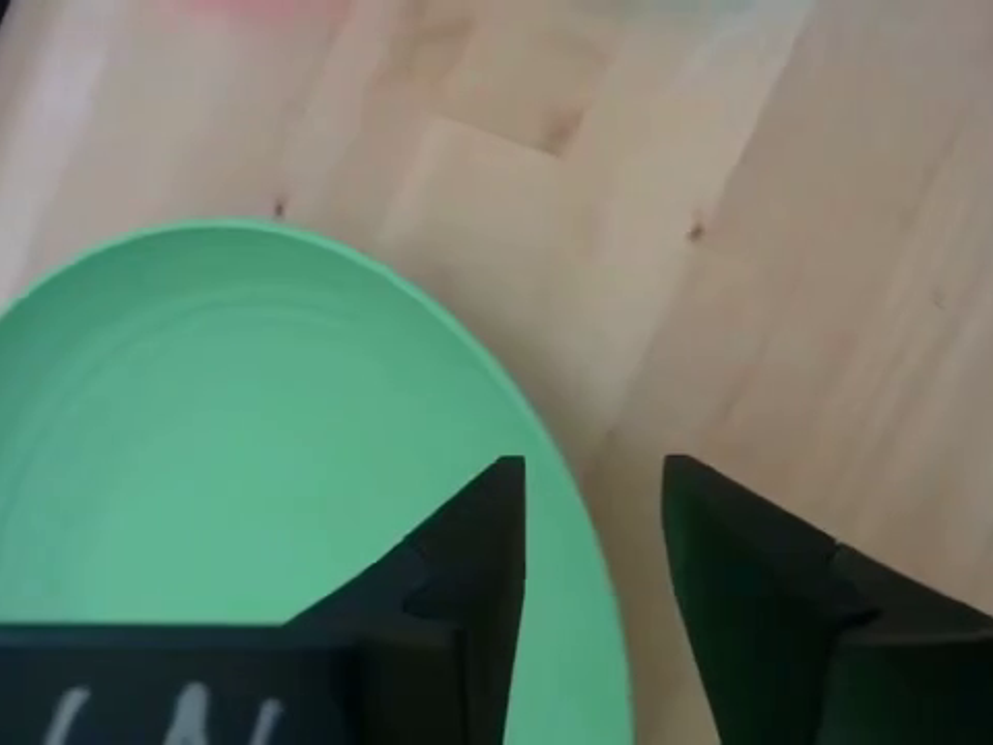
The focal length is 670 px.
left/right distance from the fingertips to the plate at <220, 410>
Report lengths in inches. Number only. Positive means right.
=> -4.5
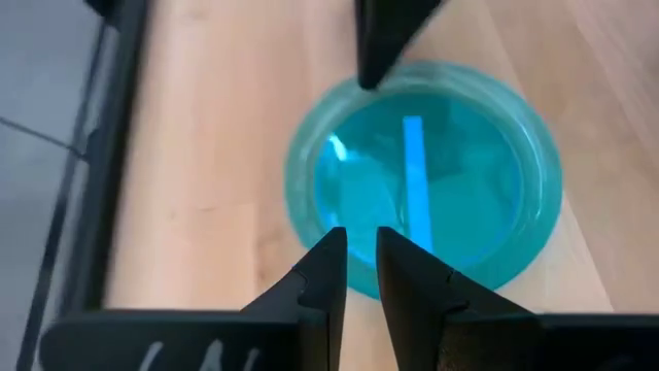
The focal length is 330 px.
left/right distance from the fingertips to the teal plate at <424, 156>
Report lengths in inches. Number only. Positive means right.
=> +1.9
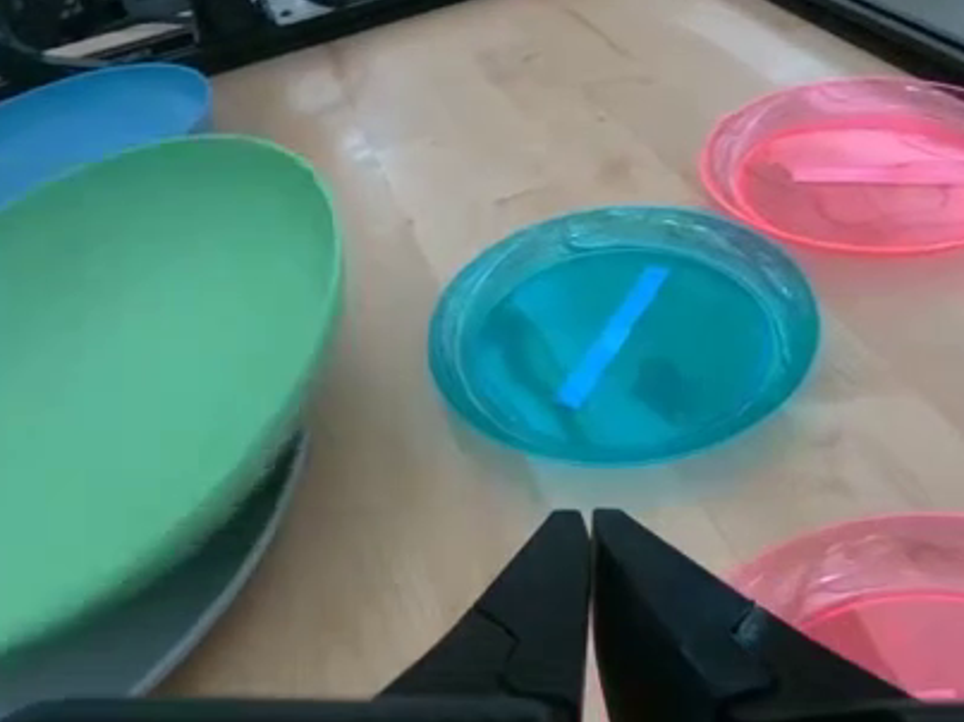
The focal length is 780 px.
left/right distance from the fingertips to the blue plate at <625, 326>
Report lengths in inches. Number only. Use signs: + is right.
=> +1.5
